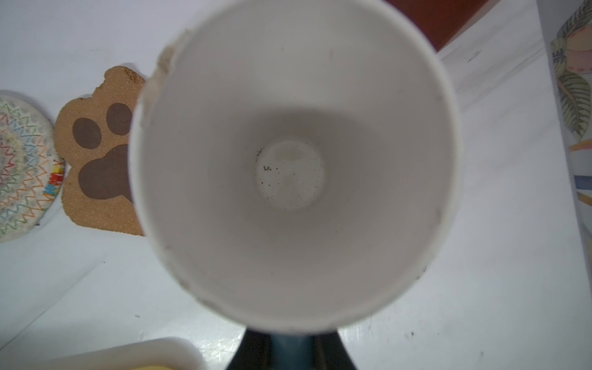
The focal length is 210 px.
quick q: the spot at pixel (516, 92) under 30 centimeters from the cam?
yep
